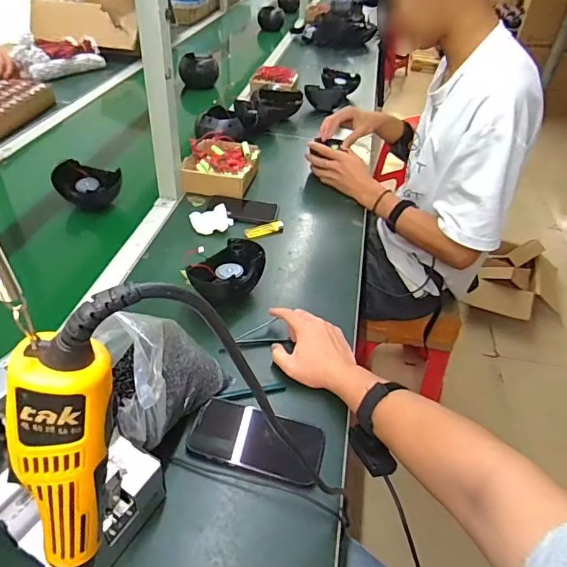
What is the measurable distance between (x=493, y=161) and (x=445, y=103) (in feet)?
0.594

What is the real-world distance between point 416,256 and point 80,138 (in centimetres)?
156.5

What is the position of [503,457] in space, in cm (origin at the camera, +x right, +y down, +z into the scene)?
(18.4, 14.6, 38.1)

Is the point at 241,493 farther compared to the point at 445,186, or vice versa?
the point at 445,186

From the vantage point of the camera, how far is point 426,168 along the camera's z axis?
3.147 feet

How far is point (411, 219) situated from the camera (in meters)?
0.930

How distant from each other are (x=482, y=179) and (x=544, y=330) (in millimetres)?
1200

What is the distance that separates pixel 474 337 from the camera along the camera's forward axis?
1.681m

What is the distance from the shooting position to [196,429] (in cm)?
56.3

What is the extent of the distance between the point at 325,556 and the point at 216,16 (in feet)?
8.657

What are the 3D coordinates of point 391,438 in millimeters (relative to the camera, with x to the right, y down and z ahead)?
(116, 167, 488)

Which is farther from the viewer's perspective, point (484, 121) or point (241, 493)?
point (484, 121)

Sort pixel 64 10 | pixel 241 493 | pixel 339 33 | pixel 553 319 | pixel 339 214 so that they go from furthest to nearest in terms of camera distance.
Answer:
pixel 339 33 → pixel 553 319 → pixel 64 10 → pixel 339 214 → pixel 241 493

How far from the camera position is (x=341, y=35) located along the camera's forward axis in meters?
2.030

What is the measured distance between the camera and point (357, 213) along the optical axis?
967 millimetres

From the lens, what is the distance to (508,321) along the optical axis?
170.9 cm

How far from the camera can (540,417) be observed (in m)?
1.369

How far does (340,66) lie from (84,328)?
2159mm

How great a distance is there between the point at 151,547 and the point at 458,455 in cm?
32.3

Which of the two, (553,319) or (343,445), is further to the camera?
(553,319)

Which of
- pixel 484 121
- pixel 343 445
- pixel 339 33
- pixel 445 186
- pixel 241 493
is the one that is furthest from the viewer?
pixel 339 33

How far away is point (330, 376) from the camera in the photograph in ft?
1.994

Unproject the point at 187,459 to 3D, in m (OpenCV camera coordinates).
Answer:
(-0.115, 0.210, 0.539)
